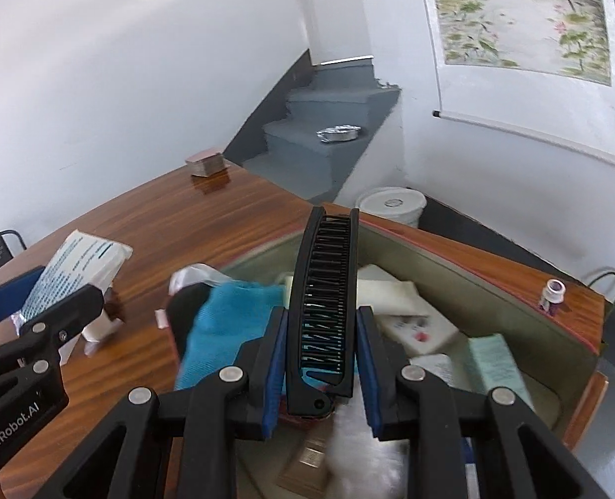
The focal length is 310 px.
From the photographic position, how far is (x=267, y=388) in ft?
0.250

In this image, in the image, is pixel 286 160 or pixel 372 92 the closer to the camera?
pixel 372 92

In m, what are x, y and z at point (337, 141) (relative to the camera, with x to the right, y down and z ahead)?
(0.133, -0.485, 1.314)

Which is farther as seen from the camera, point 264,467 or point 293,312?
point 264,467

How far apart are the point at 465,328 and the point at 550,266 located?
1.022 meters

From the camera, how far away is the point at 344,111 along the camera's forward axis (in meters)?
1.421

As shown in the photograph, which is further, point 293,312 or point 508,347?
point 508,347

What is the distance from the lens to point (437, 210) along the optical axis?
53.04 inches

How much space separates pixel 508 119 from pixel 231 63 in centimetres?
167.4

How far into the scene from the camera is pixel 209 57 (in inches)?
63.64

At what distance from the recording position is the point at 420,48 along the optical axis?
3.289 ft

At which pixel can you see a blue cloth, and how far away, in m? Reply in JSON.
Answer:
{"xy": [226, 321], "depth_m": 0.187}

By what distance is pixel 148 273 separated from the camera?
1.222 feet

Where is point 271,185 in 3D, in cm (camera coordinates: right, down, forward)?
(-6.4, -11.5, 54.2)

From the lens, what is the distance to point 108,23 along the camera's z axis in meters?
1.186

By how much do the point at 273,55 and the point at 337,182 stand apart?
115.5 cm

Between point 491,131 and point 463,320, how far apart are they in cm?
101.3

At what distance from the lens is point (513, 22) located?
1.910 ft

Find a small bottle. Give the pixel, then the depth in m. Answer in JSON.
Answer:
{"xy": [551, 293], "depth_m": 0.471}

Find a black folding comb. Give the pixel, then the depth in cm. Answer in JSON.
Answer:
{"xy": [324, 295], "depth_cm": 12.4}

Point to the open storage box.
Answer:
(514, 295)
